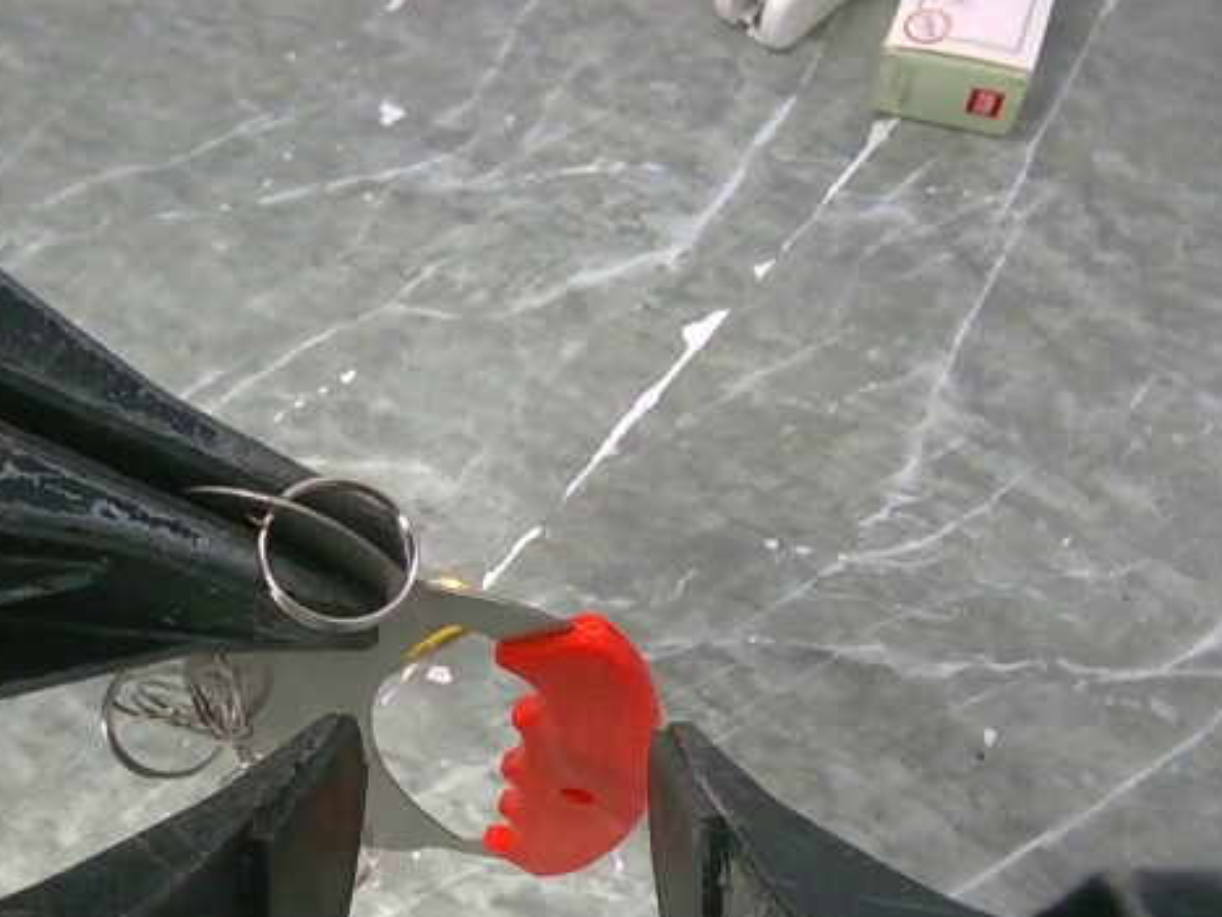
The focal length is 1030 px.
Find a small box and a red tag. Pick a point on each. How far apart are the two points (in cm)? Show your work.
Small box: pixel (956, 58), depth ≈ 38.2 cm
Red tag: pixel (985, 105), depth ≈ 39.4 cm
Difference in the image plane ≈ 2.0 cm
Depth difference = 39.4 − 38.2 = 1.2 cm
Total distance = √(difference in the image plane² + depth difference²) = √(2.0² + 1.2²) = 2.3 cm
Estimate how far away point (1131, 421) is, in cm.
35.6
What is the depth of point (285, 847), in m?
0.107
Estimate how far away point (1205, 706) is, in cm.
31.8
